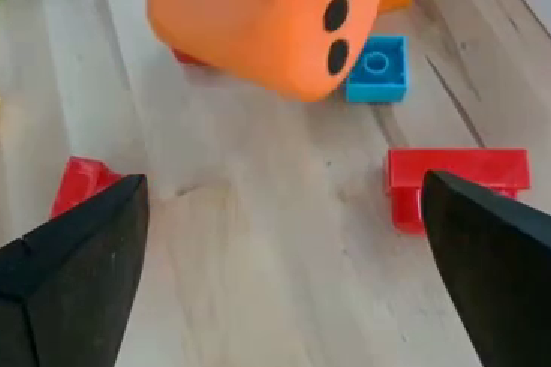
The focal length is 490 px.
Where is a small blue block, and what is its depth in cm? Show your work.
Pixel: (376, 71)
Edges: (376, 35), (376, 102)
Apparent span = 102 − 35 = 67 px
Real span ≈ 3.8 cm
Distance from the camera = focal length × real span ÷ apparent span = 490 × 3.8 ÷ 67 = 27.8 cm
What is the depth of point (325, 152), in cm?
27.5
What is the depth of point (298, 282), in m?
0.249
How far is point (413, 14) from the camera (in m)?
0.301
